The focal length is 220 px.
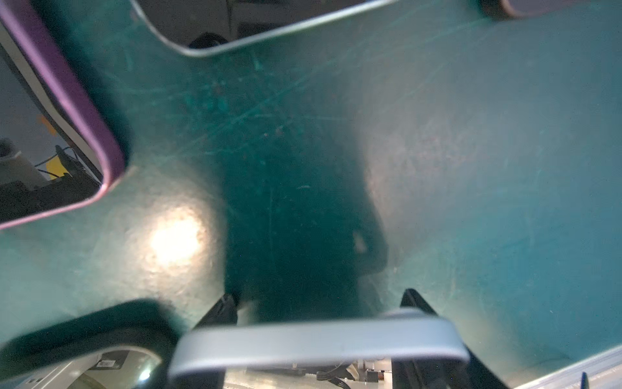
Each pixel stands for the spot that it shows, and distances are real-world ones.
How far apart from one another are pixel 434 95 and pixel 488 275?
106 mm

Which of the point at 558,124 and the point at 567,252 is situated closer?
the point at 558,124

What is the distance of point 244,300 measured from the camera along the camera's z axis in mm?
93

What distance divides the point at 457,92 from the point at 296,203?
0.064m

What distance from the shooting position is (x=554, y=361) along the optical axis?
19.7 centimetres

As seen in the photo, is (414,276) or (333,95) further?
(414,276)

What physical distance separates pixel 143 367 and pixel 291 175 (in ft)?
0.334

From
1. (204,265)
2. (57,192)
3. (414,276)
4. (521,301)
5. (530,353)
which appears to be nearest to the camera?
(57,192)

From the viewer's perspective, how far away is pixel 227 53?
5.6 cm

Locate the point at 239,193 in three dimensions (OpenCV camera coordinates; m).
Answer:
(-0.024, 0.004, 0.072)

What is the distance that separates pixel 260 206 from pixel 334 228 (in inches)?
1.17

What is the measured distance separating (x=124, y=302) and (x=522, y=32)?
0.161 metres

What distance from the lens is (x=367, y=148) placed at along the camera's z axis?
7.4 cm

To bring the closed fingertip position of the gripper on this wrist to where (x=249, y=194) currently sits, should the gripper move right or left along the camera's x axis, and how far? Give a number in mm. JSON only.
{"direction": "left", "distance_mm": 20}

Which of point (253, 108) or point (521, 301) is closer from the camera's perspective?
point (253, 108)

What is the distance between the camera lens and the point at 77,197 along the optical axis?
60mm

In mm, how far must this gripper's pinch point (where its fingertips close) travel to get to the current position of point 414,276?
53

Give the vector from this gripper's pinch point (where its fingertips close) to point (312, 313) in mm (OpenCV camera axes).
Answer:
(1, 11, 11)

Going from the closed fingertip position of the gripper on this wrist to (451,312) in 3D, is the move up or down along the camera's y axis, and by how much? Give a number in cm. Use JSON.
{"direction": "down", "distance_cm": 2.4}

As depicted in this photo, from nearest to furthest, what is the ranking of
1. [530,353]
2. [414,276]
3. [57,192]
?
[57,192]
[414,276]
[530,353]

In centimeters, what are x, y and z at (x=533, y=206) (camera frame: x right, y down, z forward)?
(10.3, 1.2, 10.2)

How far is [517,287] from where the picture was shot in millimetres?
131

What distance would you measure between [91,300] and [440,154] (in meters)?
0.137

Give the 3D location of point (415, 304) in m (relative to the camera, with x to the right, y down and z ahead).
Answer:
(0.039, 0.045, 0.083)

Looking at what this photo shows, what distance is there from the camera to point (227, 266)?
8.4 cm

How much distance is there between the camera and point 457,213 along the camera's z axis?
95mm

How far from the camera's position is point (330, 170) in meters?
0.075
